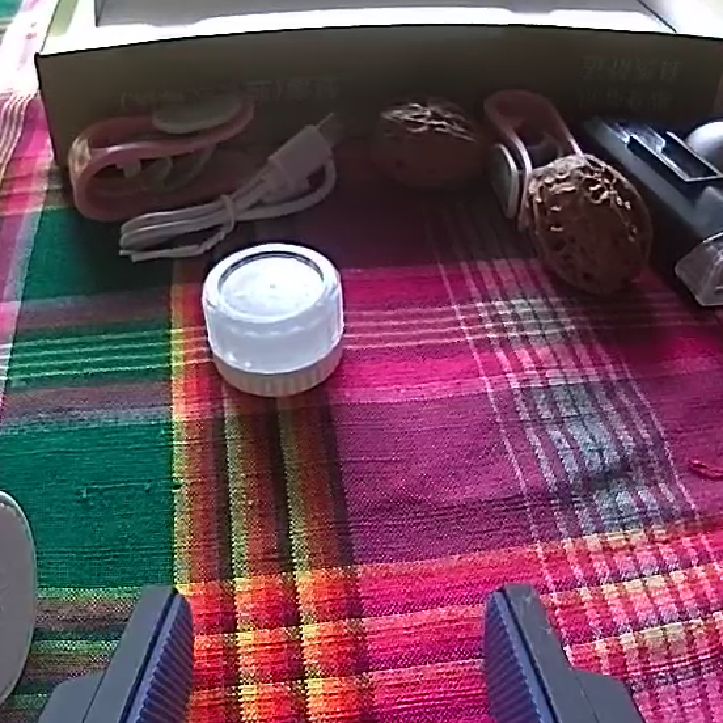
If the camera's axes are x forward, y left, z up, what are the coordinates of the jar lid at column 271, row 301 relative to the camera, in cm? -> 15.2, 1.3, 1.9
